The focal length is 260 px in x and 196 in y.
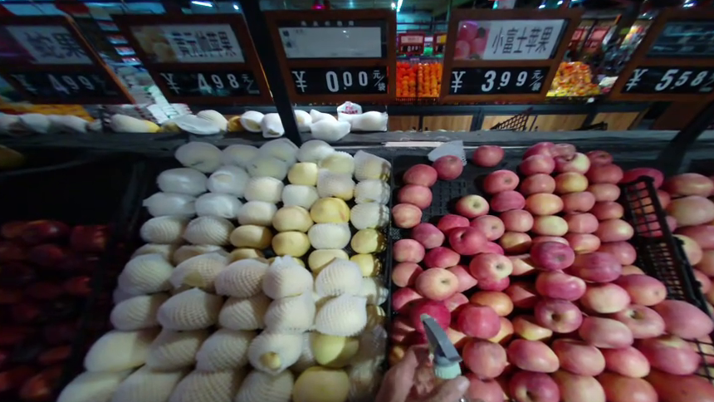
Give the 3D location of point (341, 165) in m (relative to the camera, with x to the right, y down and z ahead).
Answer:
(-0.031, -0.105, 0.653)

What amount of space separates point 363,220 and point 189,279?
13.92 inches

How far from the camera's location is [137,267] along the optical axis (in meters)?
0.521

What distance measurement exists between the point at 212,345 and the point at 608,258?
0.730 meters

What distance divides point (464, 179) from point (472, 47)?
393 millimetres

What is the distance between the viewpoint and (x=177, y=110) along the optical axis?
6.140 meters

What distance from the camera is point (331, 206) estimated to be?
588 millimetres

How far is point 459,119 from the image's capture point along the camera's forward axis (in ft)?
9.472

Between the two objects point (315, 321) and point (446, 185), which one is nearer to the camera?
point (315, 321)

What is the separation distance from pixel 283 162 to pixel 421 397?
0.665 m

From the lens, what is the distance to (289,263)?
495 mm

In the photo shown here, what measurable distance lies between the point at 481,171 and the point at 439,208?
0.613 ft

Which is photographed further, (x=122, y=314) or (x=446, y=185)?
(x=446, y=185)

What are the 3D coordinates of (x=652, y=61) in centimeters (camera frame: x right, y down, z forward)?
(68.7, -42.7, 60.5)

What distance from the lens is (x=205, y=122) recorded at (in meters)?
1.083

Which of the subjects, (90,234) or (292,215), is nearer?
(292,215)

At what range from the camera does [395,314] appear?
0.480 m

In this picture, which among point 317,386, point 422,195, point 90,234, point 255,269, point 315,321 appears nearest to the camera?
point 317,386

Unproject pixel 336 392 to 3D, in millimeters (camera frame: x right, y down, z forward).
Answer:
(-33, 396, 361)

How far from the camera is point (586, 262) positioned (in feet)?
1.420

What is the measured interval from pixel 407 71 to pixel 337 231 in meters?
3.054

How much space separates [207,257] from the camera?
1.703 feet

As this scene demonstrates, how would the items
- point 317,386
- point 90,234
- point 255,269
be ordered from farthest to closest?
point 90,234, point 255,269, point 317,386
